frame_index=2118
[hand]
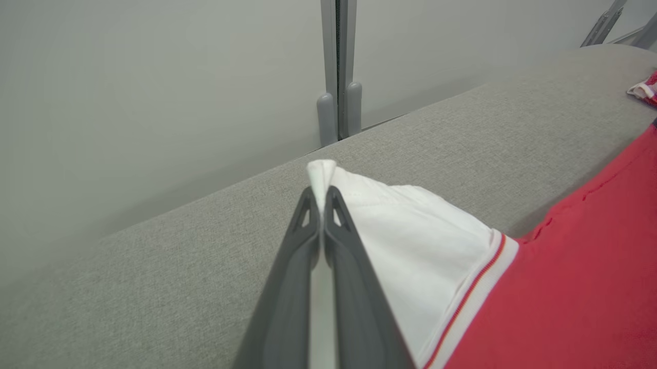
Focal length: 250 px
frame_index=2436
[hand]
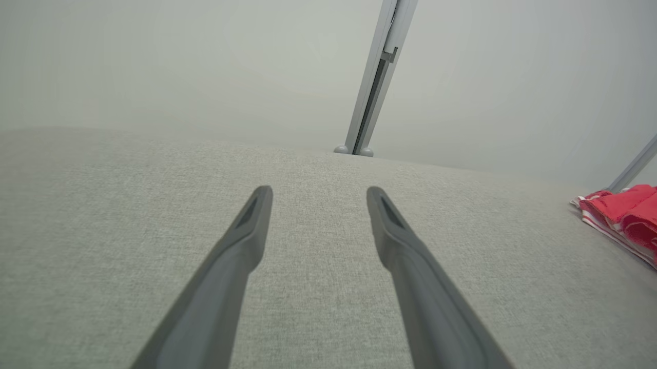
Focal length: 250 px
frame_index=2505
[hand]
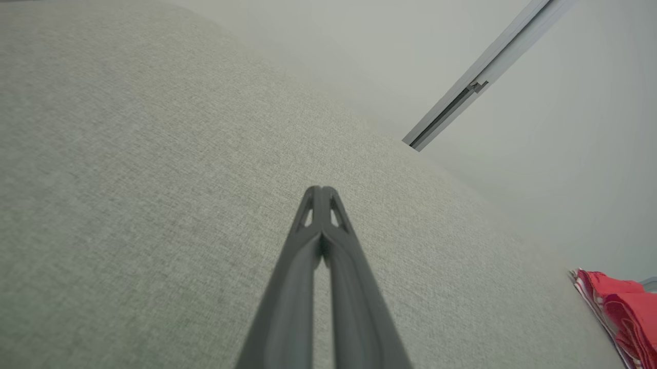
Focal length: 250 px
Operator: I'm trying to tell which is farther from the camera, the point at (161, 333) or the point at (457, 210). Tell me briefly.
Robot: Probably the point at (457, 210).
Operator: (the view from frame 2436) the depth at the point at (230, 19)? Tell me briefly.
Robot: Around 0.498 meters.
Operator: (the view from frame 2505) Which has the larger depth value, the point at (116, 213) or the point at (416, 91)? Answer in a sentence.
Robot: The point at (416, 91) is deeper.
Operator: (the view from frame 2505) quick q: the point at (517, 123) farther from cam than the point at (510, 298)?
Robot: Yes.
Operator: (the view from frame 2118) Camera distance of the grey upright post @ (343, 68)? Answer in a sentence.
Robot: That's 0.534 meters.
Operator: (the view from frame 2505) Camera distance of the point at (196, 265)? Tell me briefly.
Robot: Around 0.136 meters.
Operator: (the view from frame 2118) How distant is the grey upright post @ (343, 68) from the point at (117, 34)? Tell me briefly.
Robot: Estimated: 0.382 meters.
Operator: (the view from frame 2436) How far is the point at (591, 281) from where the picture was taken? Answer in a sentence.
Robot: The point at (591, 281) sits about 0.234 meters away.
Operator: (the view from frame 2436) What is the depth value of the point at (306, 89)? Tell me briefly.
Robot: Somewhere near 0.595 meters.
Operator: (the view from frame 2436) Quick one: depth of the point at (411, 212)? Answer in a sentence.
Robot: It's 0.273 meters away.
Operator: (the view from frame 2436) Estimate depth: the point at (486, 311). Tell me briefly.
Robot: Approximately 0.186 meters.
